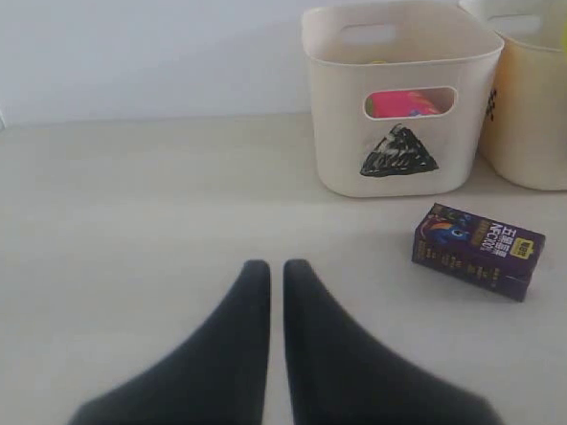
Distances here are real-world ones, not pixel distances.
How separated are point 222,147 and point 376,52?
24.8cm

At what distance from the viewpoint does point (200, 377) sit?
0.215 feet

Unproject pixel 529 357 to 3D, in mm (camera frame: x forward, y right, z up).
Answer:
(325, 163, -96)

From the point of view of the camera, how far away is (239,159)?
1.925ft

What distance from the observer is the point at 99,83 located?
2.235 ft

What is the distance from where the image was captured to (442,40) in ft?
1.866

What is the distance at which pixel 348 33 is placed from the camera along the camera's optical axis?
622mm

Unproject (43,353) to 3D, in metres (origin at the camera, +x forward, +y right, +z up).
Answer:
(0.356, -0.177, -0.104)

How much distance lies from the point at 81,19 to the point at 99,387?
0.504m

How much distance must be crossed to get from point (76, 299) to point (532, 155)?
440 millimetres

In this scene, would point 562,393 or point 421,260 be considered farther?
point 421,260

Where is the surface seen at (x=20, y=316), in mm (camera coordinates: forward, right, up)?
(389, -213, -84)

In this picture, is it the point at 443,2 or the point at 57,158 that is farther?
the point at 57,158

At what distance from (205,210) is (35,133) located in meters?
0.365

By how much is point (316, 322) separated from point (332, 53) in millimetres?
583

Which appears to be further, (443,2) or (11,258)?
(443,2)

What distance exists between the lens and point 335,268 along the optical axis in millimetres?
408

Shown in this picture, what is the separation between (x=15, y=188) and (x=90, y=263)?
0.204 meters

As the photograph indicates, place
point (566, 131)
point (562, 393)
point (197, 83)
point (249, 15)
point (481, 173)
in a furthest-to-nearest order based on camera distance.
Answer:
point (197, 83), point (249, 15), point (481, 173), point (566, 131), point (562, 393)

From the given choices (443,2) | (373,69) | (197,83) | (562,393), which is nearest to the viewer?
(562,393)

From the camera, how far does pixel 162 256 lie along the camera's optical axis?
440 mm

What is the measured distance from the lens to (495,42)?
440 millimetres

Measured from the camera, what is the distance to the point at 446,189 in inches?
19.03
